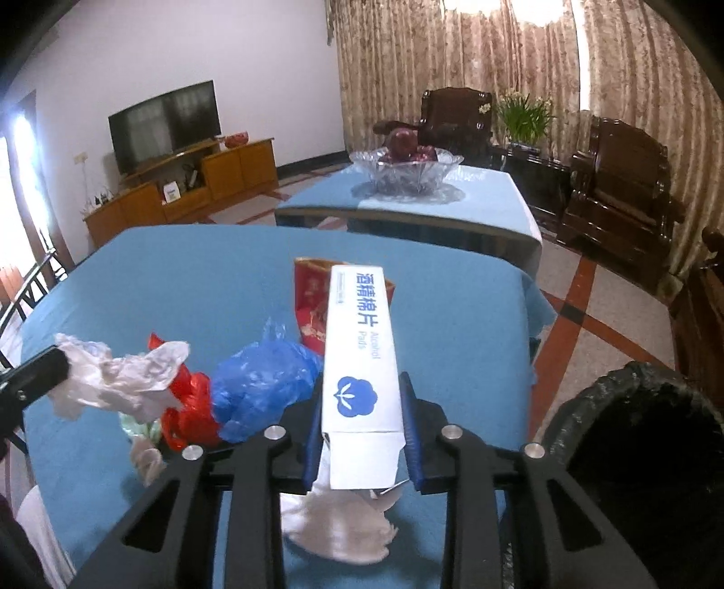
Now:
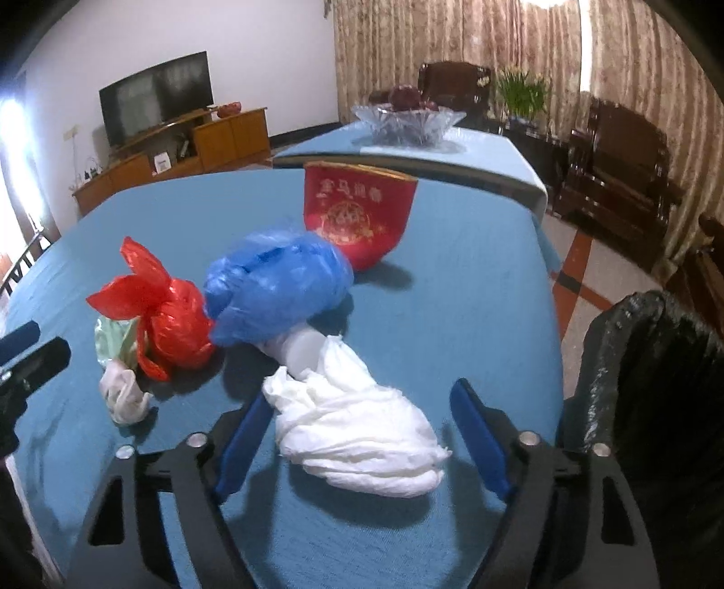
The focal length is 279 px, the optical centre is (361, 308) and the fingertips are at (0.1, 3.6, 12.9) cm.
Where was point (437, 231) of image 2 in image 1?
[426, 301]
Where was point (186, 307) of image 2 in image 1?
[205, 401]
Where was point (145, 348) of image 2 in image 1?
[169, 428]
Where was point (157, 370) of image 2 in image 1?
[179, 445]
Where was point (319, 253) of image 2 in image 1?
[302, 373]
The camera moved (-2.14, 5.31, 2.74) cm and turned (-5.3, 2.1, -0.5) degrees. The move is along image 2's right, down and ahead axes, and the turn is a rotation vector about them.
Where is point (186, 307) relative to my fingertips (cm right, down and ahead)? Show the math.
In image 1: (205, 401)
Lens distortion: too large to triangulate
Depth by eye ~ 14.0 cm
Right of the camera ~ -10.3 cm
Down from the camera ~ 0.0 cm
From the fingertips = (right, down, depth) - fingertips = (-10.3, 0.0, 14.0) - (0.1, 3.6, 12.9) = (-10.4, -3.6, 1.1) cm
Between the fingers? no
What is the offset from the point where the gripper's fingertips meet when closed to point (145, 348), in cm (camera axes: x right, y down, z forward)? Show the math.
In image 1: (169, 428)
Lens distortion: too large to triangulate
Depth by eye ~ 13.6 cm
Right of the camera ~ -13.7 cm
Down from the camera ~ 2.5 cm
From the fingertips = (right, down, depth) - fingertips = (-13.7, 2.5, 13.6) - (0.1, 3.6, 12.9) = (-13.8, -1.1, 0.7) cm
Between the fingers? no
